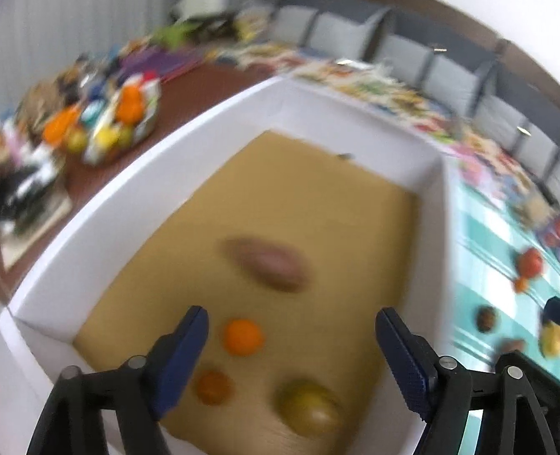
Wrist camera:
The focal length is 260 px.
Say how far the spot at pixel (215, 223) is from the spot at pixel (408, 123). (in centimeters)
Answer:
78.4 cm
Roughly how far is the spot at pixel (226, 273) from the spot at pixel (202, 412) in the actual scene? (in centimeters)
Answer:
14.2 cm
What's the depth of the spot at pixel (440, 380) in this frame? (in centimeters)
Answer:
6.0 cm
What distance separates the spot at pixel (226, 273) from the camera? (in centimeters)
Answer:
26.0 cm
